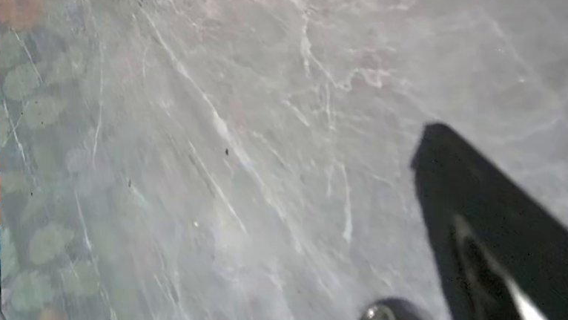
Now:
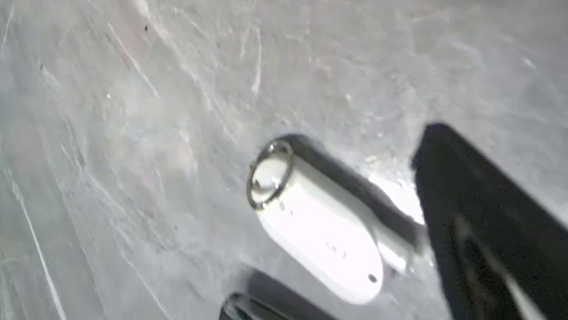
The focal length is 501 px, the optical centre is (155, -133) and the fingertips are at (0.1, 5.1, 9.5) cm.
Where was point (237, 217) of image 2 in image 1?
out of view
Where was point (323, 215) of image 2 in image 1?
out of view
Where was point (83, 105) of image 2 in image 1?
[172, 231]
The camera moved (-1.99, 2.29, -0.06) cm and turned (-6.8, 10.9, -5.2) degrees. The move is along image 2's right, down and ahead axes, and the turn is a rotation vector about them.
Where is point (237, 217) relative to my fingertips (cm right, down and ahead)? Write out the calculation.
Match in image 1: out of view, so can't triangulate
Depth by eye ~ 22.2 cm
Right of the camera ~ 3.6 cm
Down from the camera ~ 14.5 cm
From the fingertips = (right, down, depth) - fingertips = (3.6, 14.5, 22.2) - (0.1, 5.1, 9.5) = (3.5, 9.4, 12.7) cm
Would the fingertips close on that exact spot? no
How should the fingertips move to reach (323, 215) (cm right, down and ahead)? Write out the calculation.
Match in image 1: out of view, so can't triangulate
Depth by eye ~ 17.9 cm
Right of the camera ~ 6.0 cm
Down from the camera ~ 11.6 cm
From the fingertips = (right, down, depth) - fingertips = (6.0, 11.6, 17.9) - (0.1, 5.1, 9.5) = (5.9, 6.5, 8.4) cm
Would the fingertips close on that exact spot? no
